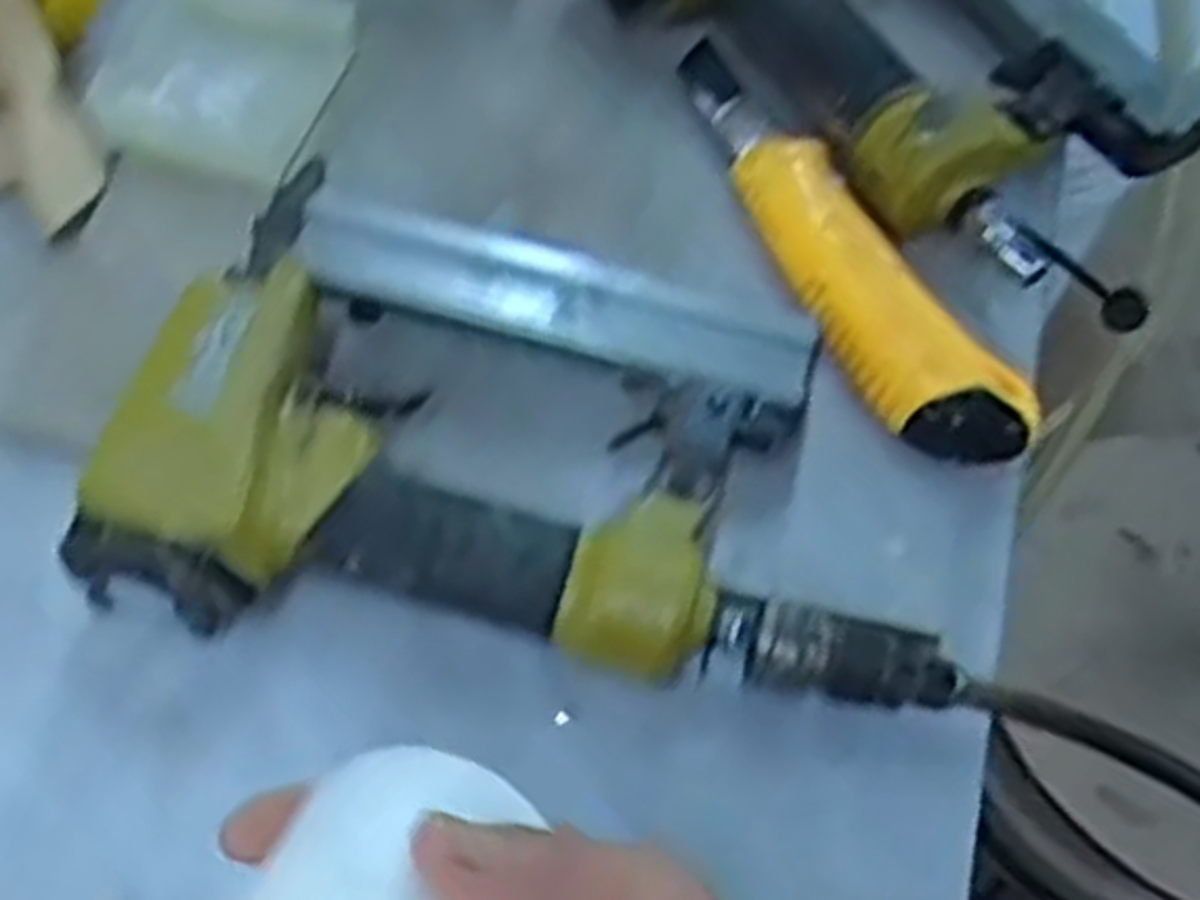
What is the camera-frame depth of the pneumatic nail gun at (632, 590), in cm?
42.3
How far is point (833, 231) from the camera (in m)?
0.458
